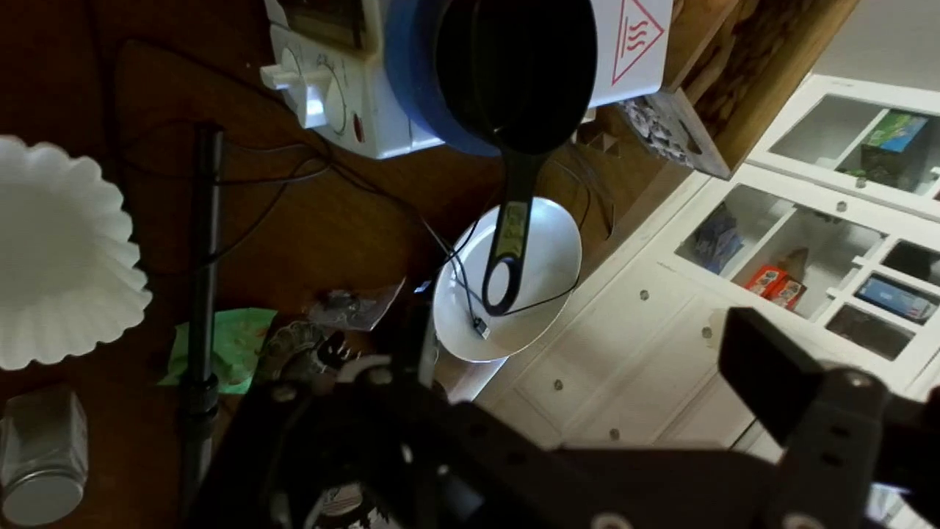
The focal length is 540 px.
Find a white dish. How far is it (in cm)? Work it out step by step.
Location: (73, 294)
Endpoints: (76, 159), (76, 355)
Size in the image = 355 − 159 = 196 px
Physical size ≈ 13.9 cm
Distance from the camera = focal length × physical size ÷ size in the image = 540 × 13.9 ÷ 196 = 38.3 cm
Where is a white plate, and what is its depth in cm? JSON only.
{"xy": [553, 250], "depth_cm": 68.2}
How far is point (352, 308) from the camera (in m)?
0.53
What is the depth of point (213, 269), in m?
0.42
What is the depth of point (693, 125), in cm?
56.8
